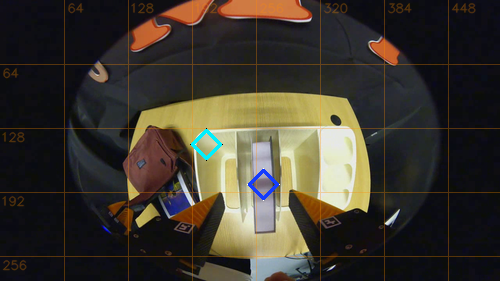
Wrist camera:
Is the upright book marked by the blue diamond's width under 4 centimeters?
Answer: yes
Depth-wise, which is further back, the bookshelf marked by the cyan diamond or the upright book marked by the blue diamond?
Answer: the bookshelf
